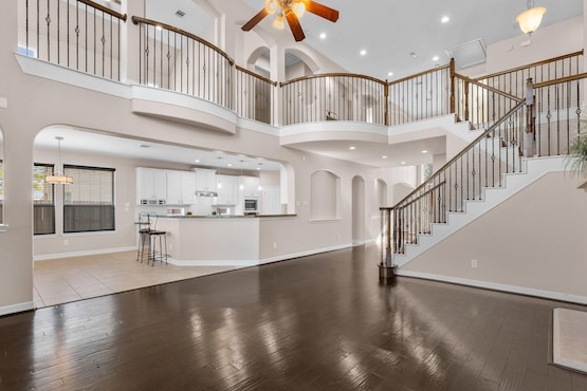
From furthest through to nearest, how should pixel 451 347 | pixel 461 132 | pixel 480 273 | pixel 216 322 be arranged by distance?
pixel 461 132 > pixel 480 273 > pixel 216 322 > pixel 451 347

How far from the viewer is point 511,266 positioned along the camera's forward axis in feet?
13.8

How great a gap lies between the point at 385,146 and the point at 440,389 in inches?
222

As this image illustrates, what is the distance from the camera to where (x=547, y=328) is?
2.96 metres

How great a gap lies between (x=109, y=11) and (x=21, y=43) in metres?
5.03

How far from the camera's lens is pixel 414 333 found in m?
2.86

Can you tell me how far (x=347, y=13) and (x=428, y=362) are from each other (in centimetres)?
728

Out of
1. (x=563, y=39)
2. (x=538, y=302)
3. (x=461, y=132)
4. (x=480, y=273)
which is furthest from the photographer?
(x=563, y=39)

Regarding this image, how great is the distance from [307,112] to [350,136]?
266cm

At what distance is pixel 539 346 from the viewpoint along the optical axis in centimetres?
259

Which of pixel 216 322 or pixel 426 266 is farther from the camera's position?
pixel 426 266

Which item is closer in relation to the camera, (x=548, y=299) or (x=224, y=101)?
(x=548, y=299)

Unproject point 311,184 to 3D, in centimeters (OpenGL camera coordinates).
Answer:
(52, 31, -831)

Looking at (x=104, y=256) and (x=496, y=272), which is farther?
(x=104, y=256)

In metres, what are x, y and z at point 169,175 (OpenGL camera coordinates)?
(-3.95, 0.61, -9.14)

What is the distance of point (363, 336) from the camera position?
2.79 metres

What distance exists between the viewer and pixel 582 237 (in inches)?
148

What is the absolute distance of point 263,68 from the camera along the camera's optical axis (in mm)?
9362

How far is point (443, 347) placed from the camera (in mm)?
2568

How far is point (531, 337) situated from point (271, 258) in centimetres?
479

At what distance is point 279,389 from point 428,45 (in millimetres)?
9136

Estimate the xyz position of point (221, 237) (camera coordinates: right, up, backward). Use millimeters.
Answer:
(-1558, -913, -6139)

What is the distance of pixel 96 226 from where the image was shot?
806 centimetres
